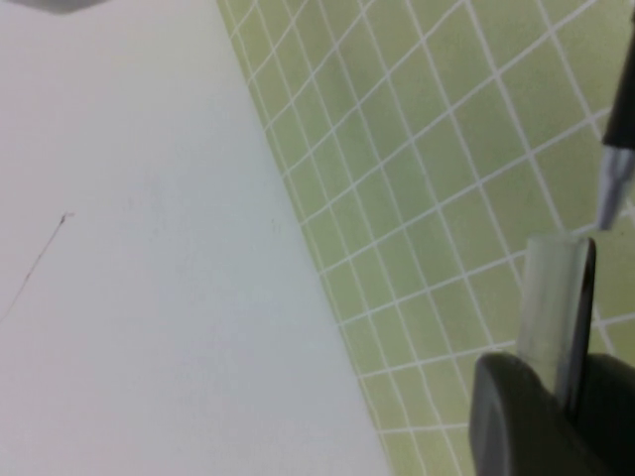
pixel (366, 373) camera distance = 54.2cm
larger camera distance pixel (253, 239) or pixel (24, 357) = pixel (253, 239)
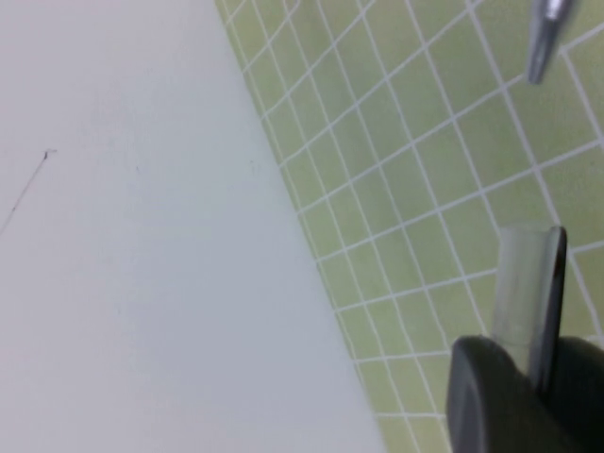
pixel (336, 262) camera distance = 52.4cm
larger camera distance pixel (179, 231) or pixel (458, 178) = pixel (179, 231)
